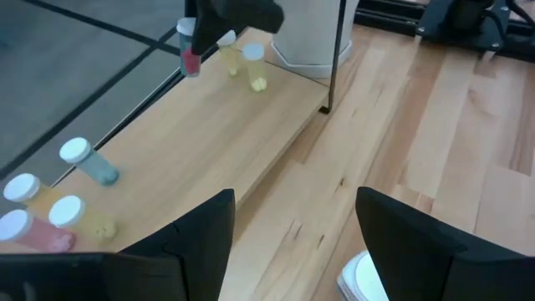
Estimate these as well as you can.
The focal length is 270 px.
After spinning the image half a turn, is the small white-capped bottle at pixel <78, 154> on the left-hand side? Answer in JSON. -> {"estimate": "no"}
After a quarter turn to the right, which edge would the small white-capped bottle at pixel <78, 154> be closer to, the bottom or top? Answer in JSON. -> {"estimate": "top"}
